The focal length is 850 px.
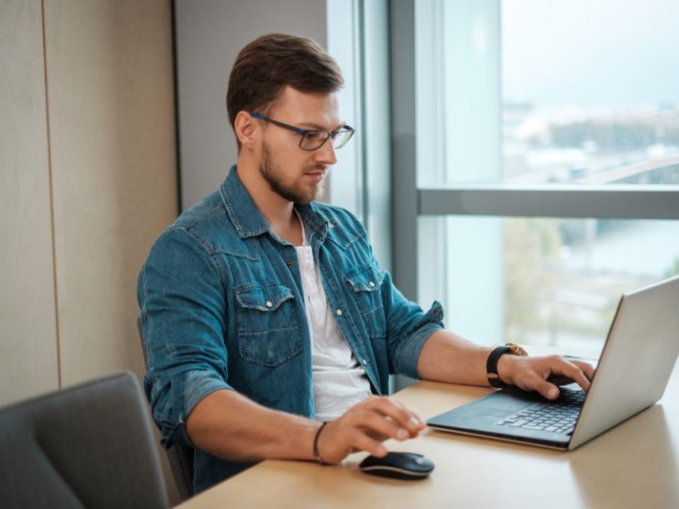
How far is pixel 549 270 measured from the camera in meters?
2.94

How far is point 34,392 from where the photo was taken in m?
2.31

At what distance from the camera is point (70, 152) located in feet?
7.86

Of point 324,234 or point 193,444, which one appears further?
point 324,234

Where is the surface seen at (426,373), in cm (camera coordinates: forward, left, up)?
(179, -18, -25)

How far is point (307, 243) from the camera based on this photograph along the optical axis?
6.14ft

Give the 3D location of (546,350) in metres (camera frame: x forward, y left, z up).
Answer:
(1.93, -0.47, -0.22)

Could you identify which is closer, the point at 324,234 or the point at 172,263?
the point at 172,263

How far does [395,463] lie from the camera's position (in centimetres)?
120

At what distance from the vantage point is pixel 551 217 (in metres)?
2.75

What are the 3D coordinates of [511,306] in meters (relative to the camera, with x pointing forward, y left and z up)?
(3.03, -0.61, -0.18)

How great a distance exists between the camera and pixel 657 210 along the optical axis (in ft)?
8.43

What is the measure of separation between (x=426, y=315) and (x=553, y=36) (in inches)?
52.6

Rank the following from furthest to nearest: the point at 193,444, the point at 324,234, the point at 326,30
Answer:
the point at 326,30
the point at 324,234
the point at 193,444

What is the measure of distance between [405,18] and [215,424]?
190 centimetres

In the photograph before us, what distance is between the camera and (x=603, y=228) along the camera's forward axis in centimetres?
276

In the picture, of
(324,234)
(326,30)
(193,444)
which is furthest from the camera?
(326,30)

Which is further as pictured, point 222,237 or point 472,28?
point 472,28

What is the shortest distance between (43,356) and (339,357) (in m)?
0.95

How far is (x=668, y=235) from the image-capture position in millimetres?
2657

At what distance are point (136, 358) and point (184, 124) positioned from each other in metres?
0.77

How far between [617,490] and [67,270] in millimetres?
1701

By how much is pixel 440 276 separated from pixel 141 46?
1.29m
